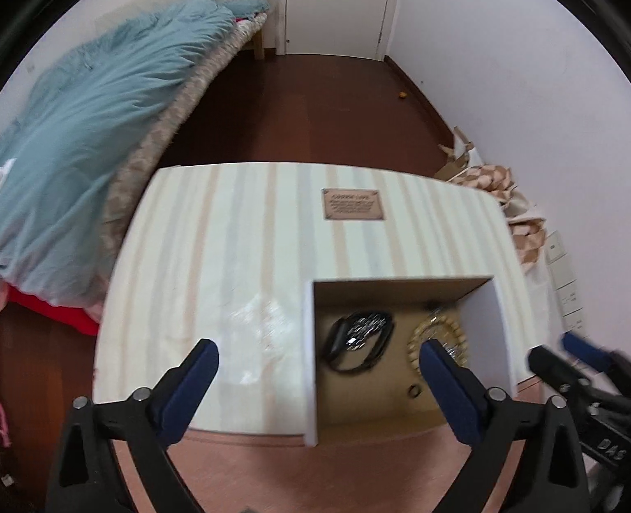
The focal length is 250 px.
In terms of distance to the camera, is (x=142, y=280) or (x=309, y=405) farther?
(x=142, y=280)

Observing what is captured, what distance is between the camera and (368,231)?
11.47 inches

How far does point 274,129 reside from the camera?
1084 mm

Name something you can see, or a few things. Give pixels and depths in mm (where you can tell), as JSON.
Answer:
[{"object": "box", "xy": [403, 283], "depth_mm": 193}, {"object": "dark bracelet", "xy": [359, 338]}]

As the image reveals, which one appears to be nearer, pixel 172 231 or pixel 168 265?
pixel 168 265

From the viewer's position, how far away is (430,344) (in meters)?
0.10

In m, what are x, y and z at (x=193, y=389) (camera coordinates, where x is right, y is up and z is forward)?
(-0.047, -0.050, 0.079)

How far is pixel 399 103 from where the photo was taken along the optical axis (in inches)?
51.83

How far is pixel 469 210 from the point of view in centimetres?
32.5

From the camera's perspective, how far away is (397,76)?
156.2 centimetres

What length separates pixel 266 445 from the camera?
0.592ft

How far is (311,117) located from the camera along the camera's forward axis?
3.764 ft

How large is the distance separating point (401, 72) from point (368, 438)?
213.1 cm

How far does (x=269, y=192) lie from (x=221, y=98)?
4.506 ft

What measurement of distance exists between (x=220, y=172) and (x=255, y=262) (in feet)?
0.50

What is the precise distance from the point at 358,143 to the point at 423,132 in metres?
0.44

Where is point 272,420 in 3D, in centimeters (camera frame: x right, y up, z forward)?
(-4.0, -14.9, 19.3)
